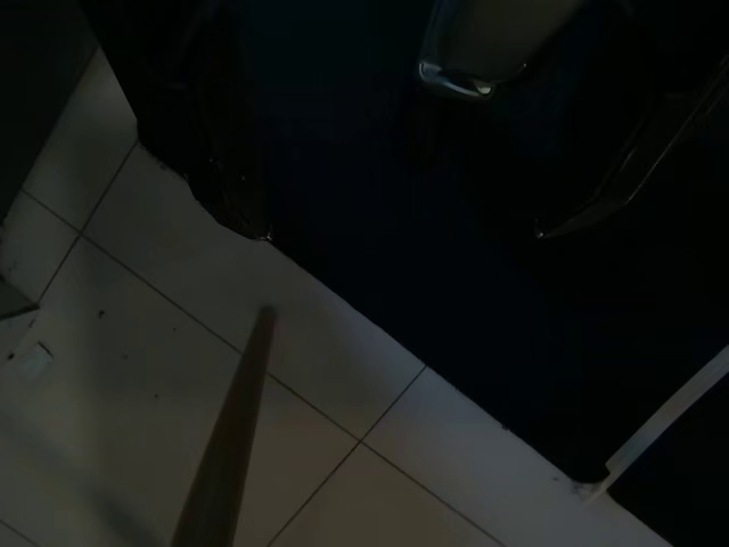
**Question:** At what distance from the camera does the point at (46, 319) appear? In inches, please.
**Answer:** 31

**Question:** At what distance from the camera does the point at (412, 352) appear? In inches, please.
**Answer:** 28

**Question:** At what distance from the camera does the point at (84, 447) appear? In inches, please.
**Answer:** 33

